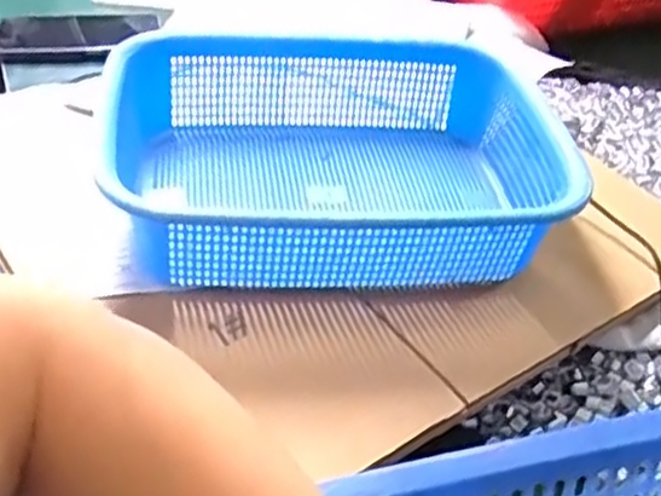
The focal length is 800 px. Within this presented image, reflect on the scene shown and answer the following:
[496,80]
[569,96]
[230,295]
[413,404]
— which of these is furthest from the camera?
[569,96]

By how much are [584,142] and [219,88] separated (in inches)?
12.32

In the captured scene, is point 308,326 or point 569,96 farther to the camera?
point 569,96

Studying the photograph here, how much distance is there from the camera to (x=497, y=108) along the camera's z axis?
0.577 m

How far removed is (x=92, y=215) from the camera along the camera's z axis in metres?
0.714

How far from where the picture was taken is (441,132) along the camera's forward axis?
1.978 feet

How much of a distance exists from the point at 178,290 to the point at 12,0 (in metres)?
0.578

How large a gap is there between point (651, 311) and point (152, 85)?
36.4 cm

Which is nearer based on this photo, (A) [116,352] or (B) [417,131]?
(A) [116,352]

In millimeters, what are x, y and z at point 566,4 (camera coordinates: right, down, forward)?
(237, -245, 809)

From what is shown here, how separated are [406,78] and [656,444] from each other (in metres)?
0.320

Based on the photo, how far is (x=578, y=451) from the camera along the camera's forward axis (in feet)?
1.178

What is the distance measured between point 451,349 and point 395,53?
232 mm

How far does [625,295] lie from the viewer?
0.500m

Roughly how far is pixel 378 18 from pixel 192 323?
1.606 feet

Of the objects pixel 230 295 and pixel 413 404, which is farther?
pixel 230 295

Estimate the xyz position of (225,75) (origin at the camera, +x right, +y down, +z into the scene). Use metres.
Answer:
(-0.075, -0.122, 0.566)

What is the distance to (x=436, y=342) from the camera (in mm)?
462

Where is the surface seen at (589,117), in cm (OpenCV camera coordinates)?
(22.9, -11.5, 71.1)

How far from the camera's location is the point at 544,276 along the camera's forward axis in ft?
1.653

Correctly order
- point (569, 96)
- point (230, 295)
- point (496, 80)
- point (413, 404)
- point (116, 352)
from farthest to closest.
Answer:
point (569, 96) → point (496, 80) → point (230, 295) → point (413, 404) → point (116, 352)

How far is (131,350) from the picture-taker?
26.8 centimetres

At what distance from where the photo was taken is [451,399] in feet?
1.404
